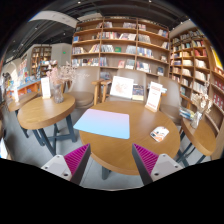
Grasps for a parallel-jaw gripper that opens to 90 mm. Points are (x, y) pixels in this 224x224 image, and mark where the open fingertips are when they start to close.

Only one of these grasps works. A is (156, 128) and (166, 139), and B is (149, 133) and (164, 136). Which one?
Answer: A

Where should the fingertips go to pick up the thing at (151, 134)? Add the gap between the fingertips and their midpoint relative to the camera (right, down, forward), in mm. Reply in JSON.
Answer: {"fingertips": [[152, 130], [160, 141]], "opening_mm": 83, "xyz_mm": [210, 115, 368]}

